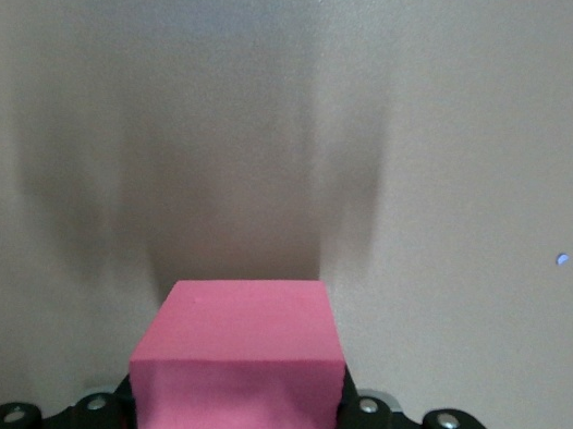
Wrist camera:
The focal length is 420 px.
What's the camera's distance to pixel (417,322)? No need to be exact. 19cm
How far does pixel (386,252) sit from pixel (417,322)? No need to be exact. 4cm
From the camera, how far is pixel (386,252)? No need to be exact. 18cm
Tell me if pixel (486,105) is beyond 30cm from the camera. no
